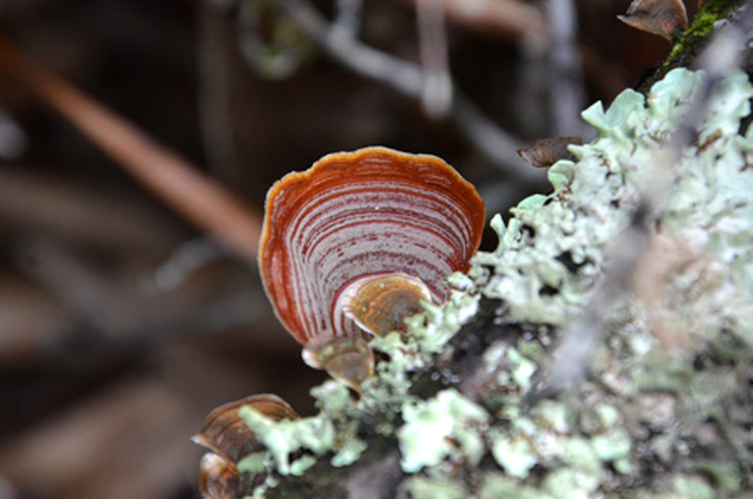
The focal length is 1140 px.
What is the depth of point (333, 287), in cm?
15.3
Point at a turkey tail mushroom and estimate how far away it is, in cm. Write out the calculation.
Location: (363, 250)
Opposite edges: (286, 327), (447, 164)
Span in pixels = √((447 - 286)² + (327 - 164)²) = 229 px
Actual span ≈ 3.0 cm
Depth = focal length × actual span / span in pixels = 1140 × 3.0 / 229 = 14.9 cm
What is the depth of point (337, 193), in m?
0.149
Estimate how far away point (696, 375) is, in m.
0.125
